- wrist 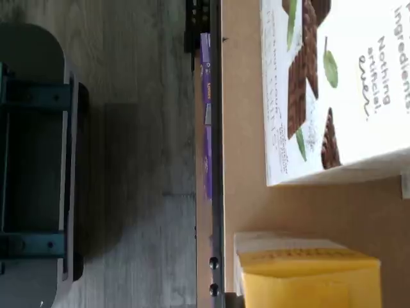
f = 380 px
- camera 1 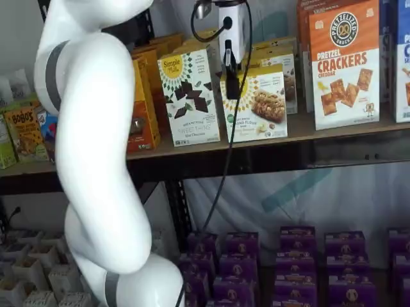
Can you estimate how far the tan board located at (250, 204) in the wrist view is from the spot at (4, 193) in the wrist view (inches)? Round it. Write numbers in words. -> Nineteen inches
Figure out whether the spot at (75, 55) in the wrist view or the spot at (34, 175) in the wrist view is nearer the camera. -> The spot at (34, 175) in the wrist view
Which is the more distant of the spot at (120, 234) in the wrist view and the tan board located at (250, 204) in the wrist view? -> The spot at (120, 234) in the wrist view
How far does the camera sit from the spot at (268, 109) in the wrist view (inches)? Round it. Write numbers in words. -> Ten inches
